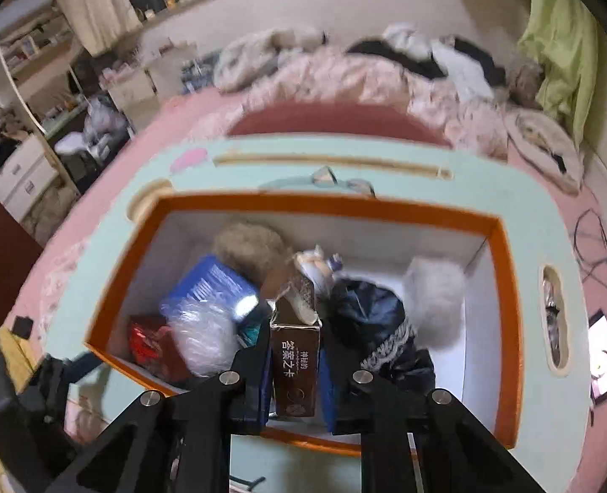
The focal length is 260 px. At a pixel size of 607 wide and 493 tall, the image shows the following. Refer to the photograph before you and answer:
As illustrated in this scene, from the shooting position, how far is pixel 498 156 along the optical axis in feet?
1.437

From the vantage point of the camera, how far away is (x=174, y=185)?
28.5 centimetres

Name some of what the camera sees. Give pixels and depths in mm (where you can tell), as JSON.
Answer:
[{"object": "phone", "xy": [604, 374]}, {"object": "brown card box", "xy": [296, 368], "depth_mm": 94}]

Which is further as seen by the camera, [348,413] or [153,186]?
[153,186]

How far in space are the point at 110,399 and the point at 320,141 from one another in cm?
34.0

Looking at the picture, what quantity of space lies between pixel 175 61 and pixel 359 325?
158.0 centimetres

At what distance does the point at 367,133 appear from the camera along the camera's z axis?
0.296 metres

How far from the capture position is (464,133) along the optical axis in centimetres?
40.5

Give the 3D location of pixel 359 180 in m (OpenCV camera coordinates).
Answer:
(0.054, -0.064, 0.240)

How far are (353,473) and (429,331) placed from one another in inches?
3.78

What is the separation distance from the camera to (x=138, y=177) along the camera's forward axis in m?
0.319

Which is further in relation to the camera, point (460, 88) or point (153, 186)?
point (460, 88)

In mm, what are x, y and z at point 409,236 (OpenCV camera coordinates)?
(64, -7, 148)

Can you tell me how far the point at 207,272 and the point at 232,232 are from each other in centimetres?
3.3

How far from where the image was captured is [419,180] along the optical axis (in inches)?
9.13

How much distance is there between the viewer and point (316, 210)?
0.493ft

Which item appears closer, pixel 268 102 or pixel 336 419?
pixel 336 419

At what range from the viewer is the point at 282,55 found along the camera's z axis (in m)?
0.903
